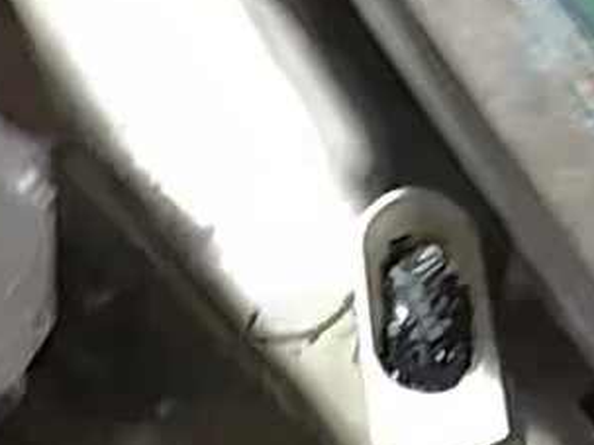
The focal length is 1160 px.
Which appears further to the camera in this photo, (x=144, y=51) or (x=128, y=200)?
(x=144, y=51)

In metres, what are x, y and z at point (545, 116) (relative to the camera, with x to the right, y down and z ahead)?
(0.121, -0.052, 0.555)

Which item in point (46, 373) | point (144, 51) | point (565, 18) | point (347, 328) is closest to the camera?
point (565, 18)

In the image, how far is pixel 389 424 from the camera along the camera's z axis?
1.267 m

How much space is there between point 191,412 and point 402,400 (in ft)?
0.756

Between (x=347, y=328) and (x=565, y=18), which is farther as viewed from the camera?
(x=347, y=328)

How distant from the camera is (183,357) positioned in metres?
1.273

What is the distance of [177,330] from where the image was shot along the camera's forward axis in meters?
1.270

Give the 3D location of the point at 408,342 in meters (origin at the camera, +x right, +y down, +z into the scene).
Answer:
(0.131, 0.141, 1.363)

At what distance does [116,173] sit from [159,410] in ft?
0.894

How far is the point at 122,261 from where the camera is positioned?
4.138ft

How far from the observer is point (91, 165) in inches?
51.82

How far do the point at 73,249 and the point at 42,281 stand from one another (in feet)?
2.260

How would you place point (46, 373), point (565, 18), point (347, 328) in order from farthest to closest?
point (347, 328)
point (46, 373)
point (565, 18)

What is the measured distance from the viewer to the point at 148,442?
1.261 m

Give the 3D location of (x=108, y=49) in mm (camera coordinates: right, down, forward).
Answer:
(-268, -249, 1723)

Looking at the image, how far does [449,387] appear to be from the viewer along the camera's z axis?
4.312 ft

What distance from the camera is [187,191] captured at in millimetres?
1691

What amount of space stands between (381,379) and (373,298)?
98mm

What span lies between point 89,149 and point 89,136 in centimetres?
1.6

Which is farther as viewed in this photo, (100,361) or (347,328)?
(347,328)

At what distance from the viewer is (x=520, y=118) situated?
0.555 m

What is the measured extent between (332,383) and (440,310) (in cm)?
15.6
